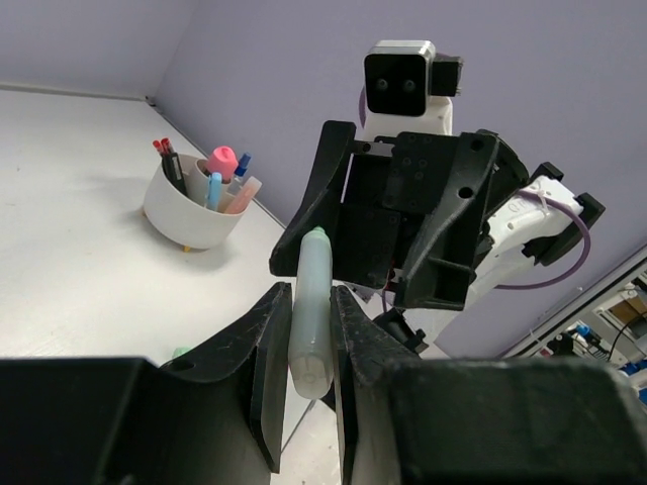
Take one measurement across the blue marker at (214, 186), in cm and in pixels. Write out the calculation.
Physical size ≈ 5.7 cm
Edges: (212, 209), (216, 172)
Apparent size = sqrt((216 - 212)^2 + (209 - 172)^2) = 37 px
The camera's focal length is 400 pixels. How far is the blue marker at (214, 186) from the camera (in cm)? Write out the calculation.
Distance = focal length * physical size / apparent size = 400 * 5.7 / 37 = 61.6 cm
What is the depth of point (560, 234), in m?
0.497
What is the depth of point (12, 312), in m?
0.395
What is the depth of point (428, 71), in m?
0.243
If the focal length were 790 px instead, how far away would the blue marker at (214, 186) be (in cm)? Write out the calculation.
Distance = focal length * physical size / apparent size = 790 * 5.7 / 37 = 121.7 cm
